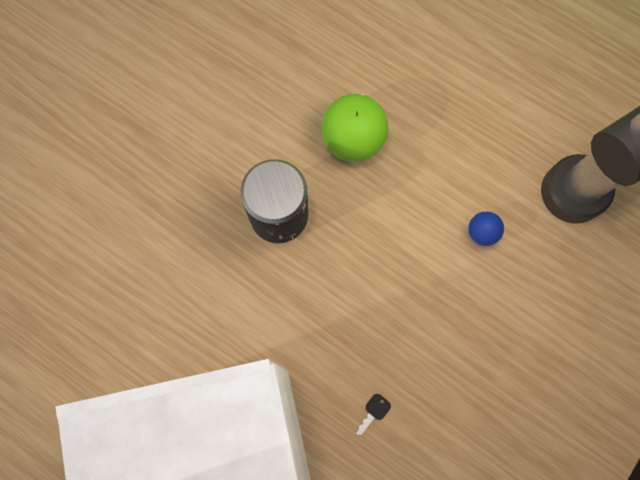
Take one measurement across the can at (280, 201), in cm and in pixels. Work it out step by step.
Real size ≈ 7.1 cm
Opposite edges: (242, 201), (307, 201)
Apparent size = 307 - 242 = 65 px
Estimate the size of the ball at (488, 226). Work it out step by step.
Real size ≈ 4.1 cm
Opposite edges: (474, 241), (498, 216)
Apparent size = √((498 - 474)² + (241 - 216)²) = 35 px
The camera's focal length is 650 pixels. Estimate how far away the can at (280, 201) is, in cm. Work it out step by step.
Depth = focal length · real size / apparent size = 650 · 7.1 / 65 = 71.0 cm
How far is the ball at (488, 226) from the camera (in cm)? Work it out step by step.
Depth = focal length · real size / apparent size = 650 · 4.1 / 35 = 76.1 cm
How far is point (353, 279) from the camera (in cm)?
80.2
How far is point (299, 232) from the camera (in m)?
0.80
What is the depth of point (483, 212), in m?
0.79
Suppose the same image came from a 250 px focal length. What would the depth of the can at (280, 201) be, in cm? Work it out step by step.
Depth = focal length · real size / apparent size = 250 · 7.1 / 65 = 27.3 cm
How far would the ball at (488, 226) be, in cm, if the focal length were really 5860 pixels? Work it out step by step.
Depth = focal length · real size / apparent size = 5860 · 4.1 / 35 = 686.5 cm
